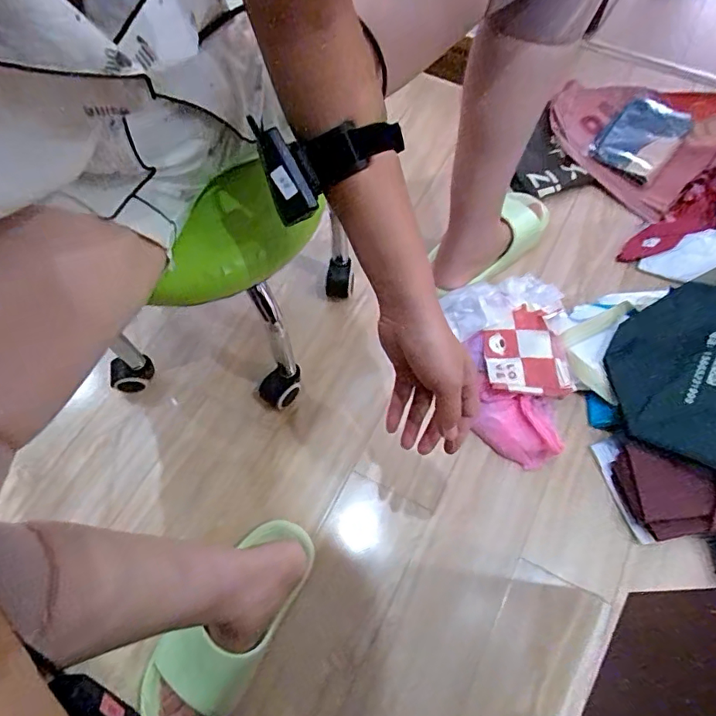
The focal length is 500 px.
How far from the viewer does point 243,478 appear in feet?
2.302

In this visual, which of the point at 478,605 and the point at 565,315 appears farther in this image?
the point at 565,315

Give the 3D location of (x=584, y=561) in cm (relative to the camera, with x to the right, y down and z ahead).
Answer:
(29.4, 26.6, 63.8)

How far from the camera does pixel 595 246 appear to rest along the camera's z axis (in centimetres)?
85.7

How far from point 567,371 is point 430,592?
359mm

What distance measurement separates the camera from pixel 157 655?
1.822ft

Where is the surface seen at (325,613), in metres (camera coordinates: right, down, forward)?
(-0.041, 0.328, 0.625)

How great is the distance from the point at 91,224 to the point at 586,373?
638 mm

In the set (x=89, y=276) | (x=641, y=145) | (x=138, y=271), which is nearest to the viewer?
(x=89, y=276)

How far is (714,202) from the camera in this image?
83.3cm

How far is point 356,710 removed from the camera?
57.6cm

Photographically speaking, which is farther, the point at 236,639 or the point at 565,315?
the point at 565,315

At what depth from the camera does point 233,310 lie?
80.1 cm

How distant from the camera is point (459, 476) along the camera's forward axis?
0.682 m

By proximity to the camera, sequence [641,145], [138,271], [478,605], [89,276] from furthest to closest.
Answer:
1. [641,145]
2. [478,605]
3. [138,271]
4. [89,276]

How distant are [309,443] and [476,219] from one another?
0.390 meters

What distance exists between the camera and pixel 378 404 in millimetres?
733

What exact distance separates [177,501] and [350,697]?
0.333 metres

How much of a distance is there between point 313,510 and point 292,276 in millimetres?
383

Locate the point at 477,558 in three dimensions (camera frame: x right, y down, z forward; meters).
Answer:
(0.156, 0.265, 0.644)

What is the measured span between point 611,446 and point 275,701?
54.9 cm

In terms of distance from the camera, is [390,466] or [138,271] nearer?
[138,271]

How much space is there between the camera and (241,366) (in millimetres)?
774
